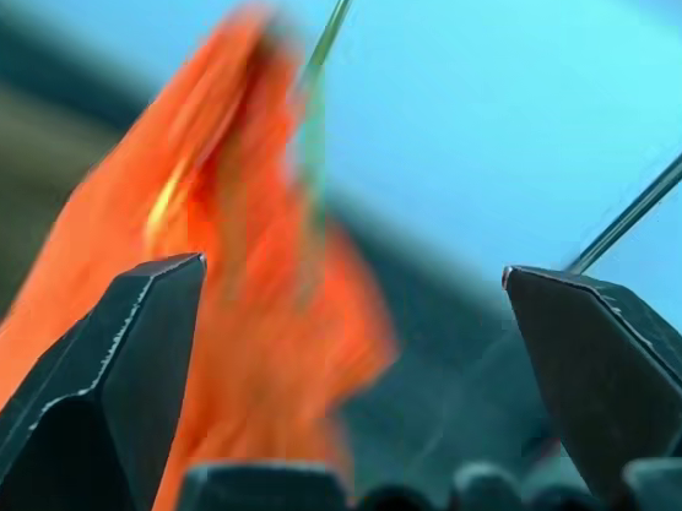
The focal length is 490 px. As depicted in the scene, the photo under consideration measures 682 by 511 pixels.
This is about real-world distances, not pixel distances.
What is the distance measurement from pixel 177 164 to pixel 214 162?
0.013 metres

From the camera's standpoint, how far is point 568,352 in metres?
0.086

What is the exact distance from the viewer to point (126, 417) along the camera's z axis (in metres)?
0.067

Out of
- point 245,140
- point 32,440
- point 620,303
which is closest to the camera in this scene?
point 32,440

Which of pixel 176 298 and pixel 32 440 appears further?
pixel 176 298

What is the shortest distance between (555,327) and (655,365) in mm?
23

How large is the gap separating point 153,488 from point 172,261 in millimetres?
39

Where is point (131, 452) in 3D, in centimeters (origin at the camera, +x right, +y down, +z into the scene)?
(-2.9, 2.8, 6.8)

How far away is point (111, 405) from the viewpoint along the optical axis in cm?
6.2

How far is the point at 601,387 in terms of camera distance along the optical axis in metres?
0.077

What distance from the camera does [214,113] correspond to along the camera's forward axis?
0.157 meters

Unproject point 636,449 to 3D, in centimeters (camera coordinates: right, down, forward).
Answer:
(4.1, 2.7, 6.9)

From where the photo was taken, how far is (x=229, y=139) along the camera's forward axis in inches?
6.28

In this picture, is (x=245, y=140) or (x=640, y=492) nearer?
(x=640, y=492)

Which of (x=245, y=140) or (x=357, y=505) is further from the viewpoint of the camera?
(x=245, y=140)

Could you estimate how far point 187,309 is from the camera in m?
0.096

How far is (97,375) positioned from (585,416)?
73 mm

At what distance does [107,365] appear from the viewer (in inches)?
2.47

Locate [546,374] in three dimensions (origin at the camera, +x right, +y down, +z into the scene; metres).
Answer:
(0.038, 0.022, 0.092)

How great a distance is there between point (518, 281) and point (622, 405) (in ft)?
0.118

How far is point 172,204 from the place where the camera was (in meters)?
0.163

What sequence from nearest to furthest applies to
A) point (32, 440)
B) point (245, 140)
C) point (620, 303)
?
point (32, 440), point (620, 303), point (245, 140)

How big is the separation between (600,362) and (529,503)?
0.028 meters
